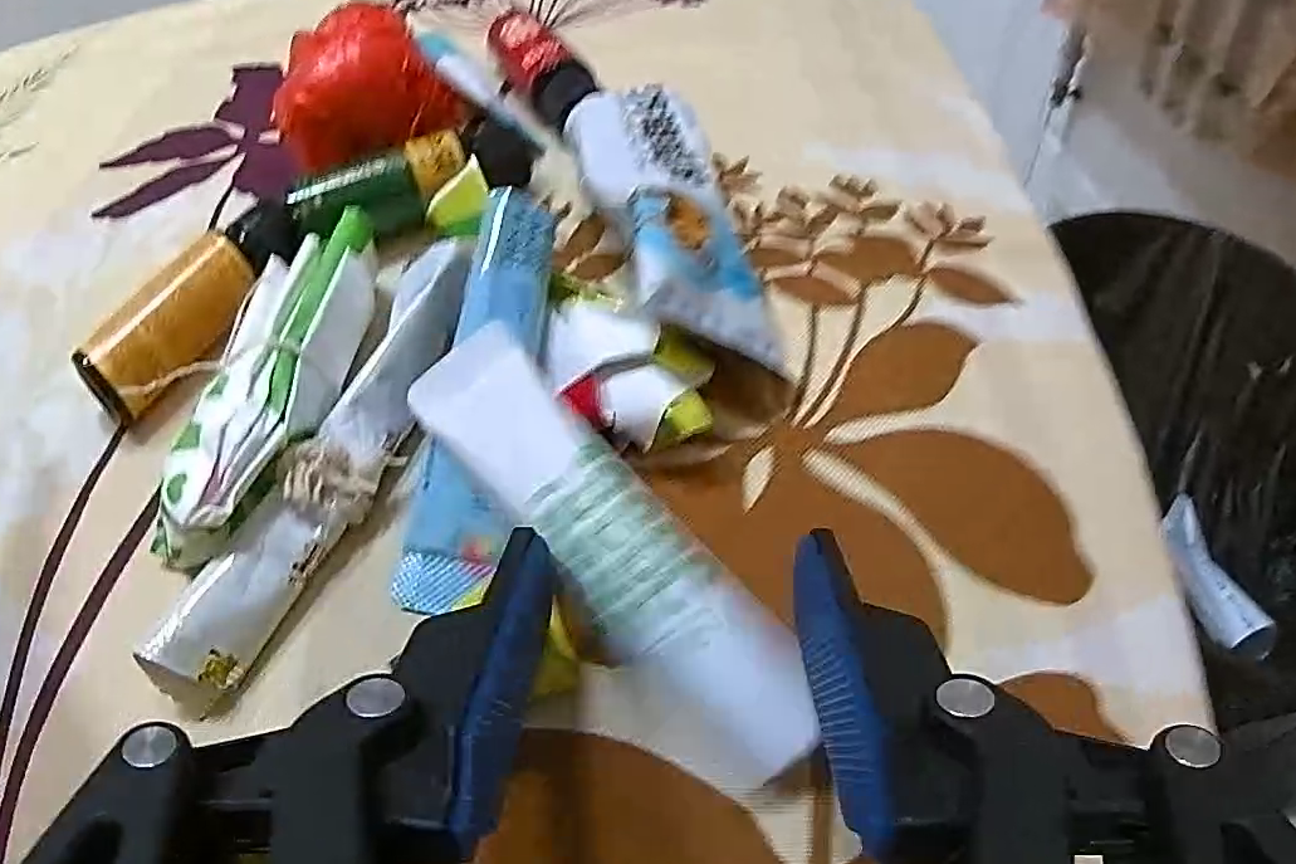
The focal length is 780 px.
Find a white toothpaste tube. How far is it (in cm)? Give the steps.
Pixel: (675, 618)
Edge pixels: (580, 597), (668, 514)
Size in the image = √((668 - 580)² + (597 - 514)²) = 121 px
Physical size ≈ 2.0 cm
Distance = focal length × physical size / size in the image = 780 × 2.0 / 121 = 12.9 cm
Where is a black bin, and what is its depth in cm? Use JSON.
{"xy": [1262, 403], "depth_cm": 35.0}
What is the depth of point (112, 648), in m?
0.12
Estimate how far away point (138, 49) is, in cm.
32.4
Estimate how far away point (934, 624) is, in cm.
13.3
